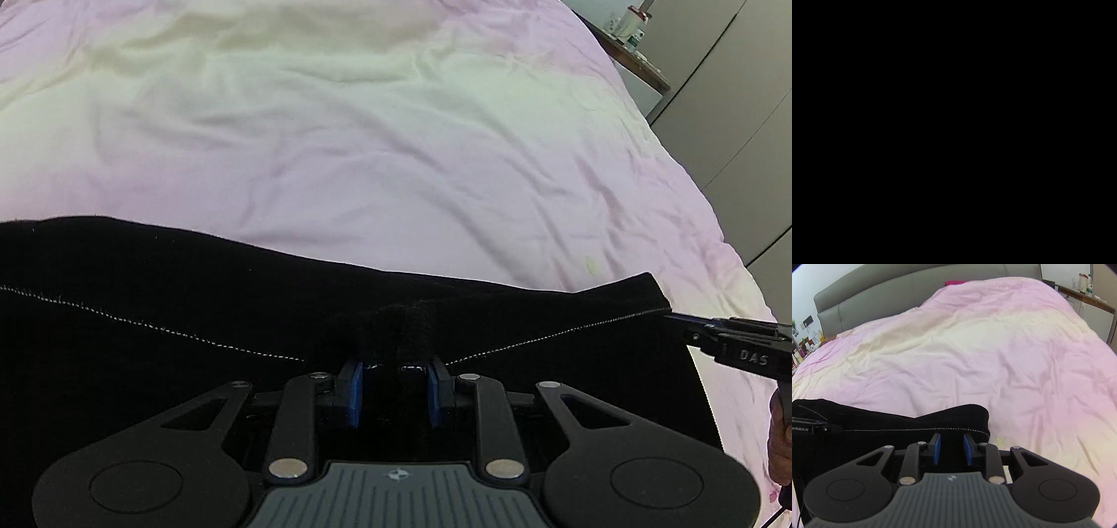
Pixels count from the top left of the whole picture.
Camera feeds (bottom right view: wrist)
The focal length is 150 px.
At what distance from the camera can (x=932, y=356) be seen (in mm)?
396

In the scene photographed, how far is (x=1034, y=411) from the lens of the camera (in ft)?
0.791

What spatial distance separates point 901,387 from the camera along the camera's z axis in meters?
0.347

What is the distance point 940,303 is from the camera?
1.620ft

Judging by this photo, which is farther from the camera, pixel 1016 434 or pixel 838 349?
pixel 838 349

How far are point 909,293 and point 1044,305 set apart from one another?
81.1 cm

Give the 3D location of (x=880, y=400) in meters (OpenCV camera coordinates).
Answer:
(-0.175, 0.002, 0.330)

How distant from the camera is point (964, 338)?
0.422 metres

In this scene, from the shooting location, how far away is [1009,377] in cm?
29.9

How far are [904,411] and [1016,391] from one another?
8.99 inches

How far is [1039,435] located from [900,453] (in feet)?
0.718

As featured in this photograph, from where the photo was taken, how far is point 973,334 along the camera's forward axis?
427 millimetres

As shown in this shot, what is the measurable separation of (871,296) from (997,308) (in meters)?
0.893

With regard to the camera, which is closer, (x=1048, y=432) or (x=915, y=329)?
(x=1048, y=432)

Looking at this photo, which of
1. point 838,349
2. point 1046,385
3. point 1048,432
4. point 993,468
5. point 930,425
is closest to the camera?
point 993,468

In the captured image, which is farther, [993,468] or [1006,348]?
[1006,348]

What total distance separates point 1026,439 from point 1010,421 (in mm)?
41

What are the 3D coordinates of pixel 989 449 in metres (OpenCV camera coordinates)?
(0.022, 0.031, 0.089)

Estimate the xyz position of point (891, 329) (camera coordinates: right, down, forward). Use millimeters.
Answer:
(-219, -248, 458)

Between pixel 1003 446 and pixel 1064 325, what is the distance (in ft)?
1.693

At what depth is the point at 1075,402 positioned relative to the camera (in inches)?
9.66

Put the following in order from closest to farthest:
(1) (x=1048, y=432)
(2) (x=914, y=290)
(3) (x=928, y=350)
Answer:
(1) (x=1048, y=432)
(3) (x=928, y=350)
(2) (x=914, y=290)

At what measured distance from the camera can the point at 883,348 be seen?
1.496 feet
